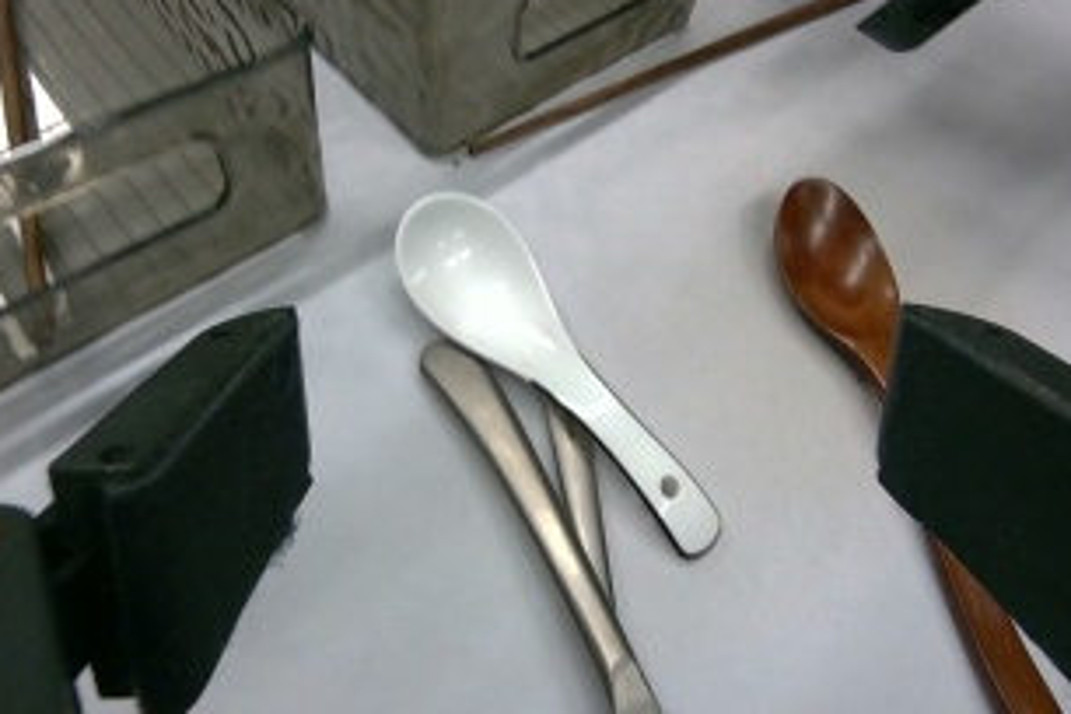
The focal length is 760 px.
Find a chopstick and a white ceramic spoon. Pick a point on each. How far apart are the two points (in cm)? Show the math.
Chopstick: pixel (838, 1), depth ≈ 36.6 cm
White ceramic spoon: pixel (470, 274), depth ≈ 24.3 cm
Gap in the image plane ≈ 21.5 cm
Depth gap = 36.6 − 24.3 = 12.3 cm
Total distance = √(gap in the image plane² + depth gap²) = √(21.5² + 12.3²) = 24.8 cm
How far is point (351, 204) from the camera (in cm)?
26.8
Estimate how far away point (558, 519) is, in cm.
20.8
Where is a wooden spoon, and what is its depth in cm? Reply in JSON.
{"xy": [831, 253], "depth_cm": 26.0}
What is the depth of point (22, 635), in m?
0.051
